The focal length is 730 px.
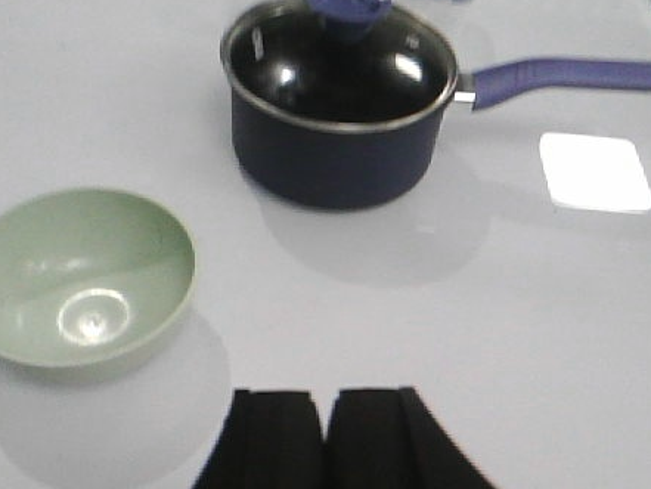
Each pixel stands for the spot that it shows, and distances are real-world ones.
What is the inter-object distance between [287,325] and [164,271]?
89mm

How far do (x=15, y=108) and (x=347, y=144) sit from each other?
29.1 cm

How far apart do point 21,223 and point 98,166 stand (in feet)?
0.37

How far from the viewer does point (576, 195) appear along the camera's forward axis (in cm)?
57.7

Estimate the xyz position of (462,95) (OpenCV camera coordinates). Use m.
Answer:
(0.100, -0.109, 0.536)

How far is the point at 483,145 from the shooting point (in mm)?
610

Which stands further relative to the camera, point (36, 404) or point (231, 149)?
point (231, 149)

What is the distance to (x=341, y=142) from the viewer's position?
480mm

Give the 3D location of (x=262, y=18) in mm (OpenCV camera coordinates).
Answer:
(-47, -166, 537)

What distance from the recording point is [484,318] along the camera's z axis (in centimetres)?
48.9

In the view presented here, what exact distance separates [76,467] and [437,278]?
26.1 cm

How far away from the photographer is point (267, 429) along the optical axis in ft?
0.33

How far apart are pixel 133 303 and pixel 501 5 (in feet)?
1.69

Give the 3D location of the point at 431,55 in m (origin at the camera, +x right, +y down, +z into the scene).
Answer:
(0.077, -0.137, 0.529)

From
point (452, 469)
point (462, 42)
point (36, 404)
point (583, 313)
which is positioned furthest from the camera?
point (462, 42)

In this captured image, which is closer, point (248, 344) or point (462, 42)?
point (248, 344)

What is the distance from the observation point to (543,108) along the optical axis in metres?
0.65

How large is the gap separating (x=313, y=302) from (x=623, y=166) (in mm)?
298

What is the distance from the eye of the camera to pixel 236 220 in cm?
52.9

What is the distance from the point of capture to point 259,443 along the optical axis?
3.84 inches

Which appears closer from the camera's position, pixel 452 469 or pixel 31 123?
pixel 452 469

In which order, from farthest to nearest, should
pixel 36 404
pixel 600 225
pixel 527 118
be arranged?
pixel 527 118 → pixel 600 225 → pixel 36 404

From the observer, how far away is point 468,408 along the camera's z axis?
1.447 feet
